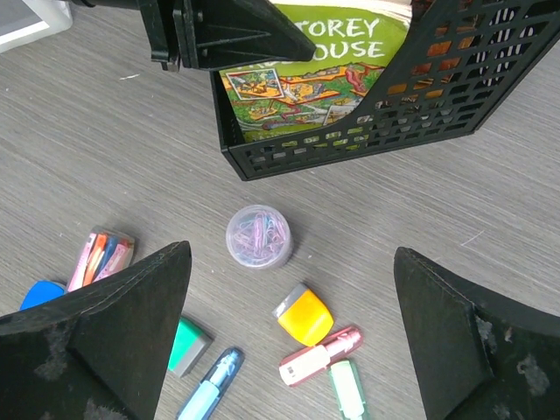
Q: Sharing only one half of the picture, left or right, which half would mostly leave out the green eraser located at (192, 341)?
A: Right.
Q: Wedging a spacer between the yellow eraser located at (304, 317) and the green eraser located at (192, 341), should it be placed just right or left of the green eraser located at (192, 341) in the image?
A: Right.
